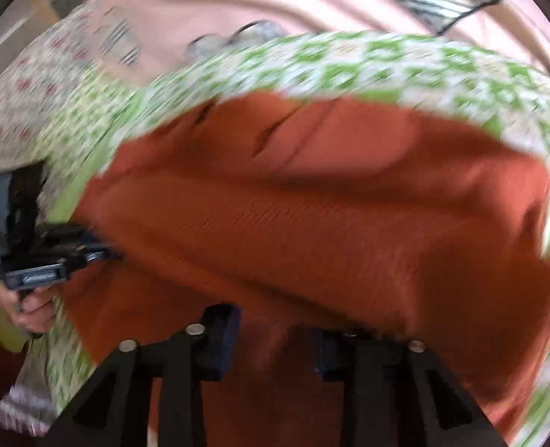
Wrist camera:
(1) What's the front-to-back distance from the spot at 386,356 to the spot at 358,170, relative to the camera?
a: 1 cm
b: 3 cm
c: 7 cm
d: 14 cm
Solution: c: 7 cm
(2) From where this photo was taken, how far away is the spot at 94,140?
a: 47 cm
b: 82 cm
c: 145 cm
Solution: a: 47 cm
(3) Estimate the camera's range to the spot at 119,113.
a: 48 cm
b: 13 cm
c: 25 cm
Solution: a: 48 cm
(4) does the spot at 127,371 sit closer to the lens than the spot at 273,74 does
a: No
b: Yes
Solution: b: Yes
